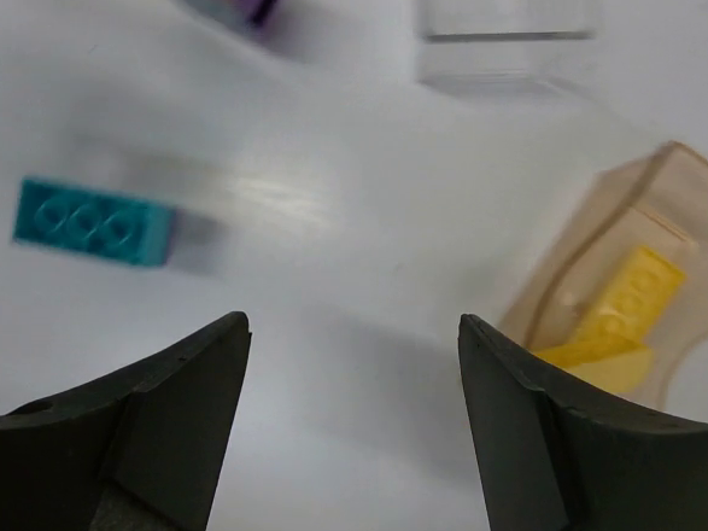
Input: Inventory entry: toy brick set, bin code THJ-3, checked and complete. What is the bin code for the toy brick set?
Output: The bin code is THJ-3.
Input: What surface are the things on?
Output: A plain whitish surface
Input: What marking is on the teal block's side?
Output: A row of three circles
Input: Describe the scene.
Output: A blurry view looks down on a pale surface between two dark gripper fingers. A teal block lies on the left, and a tan see-through container with yellow pieces in it is on the right. A clear container and part of a purple object are at the top.
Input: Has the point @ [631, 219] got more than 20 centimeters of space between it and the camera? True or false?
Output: True
